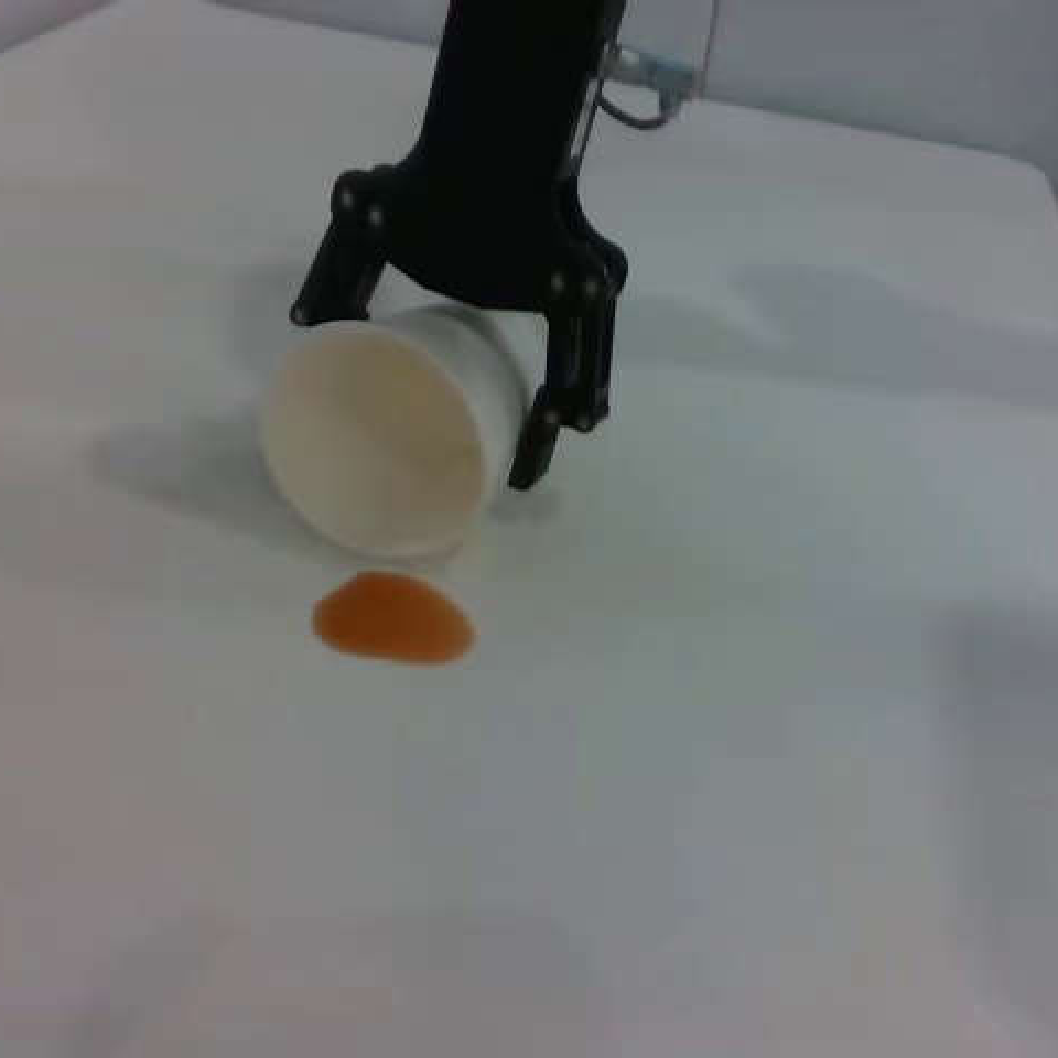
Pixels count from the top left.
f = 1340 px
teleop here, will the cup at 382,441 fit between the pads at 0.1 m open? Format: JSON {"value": true}
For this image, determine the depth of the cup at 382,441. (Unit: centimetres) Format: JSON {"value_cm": 39.8}
